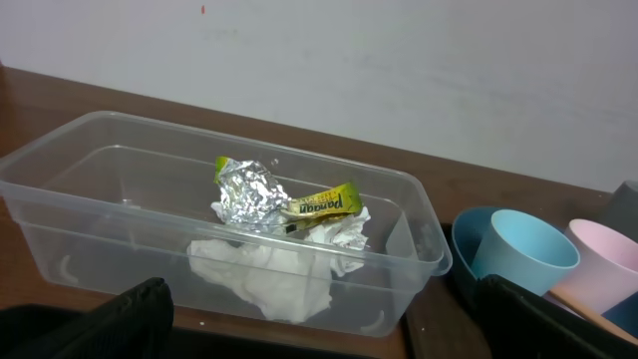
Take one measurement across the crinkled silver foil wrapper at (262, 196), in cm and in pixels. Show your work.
Physical size ~ 6.7 cm
Edge pixels: (220, 190), (288, 201)
Apparent size = sqrt((288 - 220)**2 + (201 - 190)**2) = 69 px
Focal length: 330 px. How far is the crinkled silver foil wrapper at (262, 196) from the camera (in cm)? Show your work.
Distance from the camera = focal length * physical size / apparent size = 330 * 6.7 / 69 = 32.0 cm
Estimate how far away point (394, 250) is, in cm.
32.3
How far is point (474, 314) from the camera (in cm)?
31.1
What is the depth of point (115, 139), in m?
0.302
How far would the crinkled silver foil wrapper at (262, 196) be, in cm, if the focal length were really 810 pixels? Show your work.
Distance from the camera = focal length * physical size / apparent size = 810 * 6.7 / 69 = 78.7 cm
